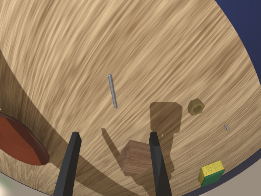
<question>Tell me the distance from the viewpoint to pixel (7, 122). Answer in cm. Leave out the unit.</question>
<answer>18.3</answer>
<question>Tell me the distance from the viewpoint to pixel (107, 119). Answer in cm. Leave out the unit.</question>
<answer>18.7</answer>
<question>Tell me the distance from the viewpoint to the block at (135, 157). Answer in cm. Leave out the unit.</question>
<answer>19.1</answer>
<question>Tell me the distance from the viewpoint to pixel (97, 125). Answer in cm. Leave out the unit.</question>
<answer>19.3</answer>
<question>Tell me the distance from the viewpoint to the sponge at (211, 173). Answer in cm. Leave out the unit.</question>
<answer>28.4</answer>
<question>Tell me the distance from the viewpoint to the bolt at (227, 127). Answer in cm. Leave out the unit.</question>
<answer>21.3</answer>
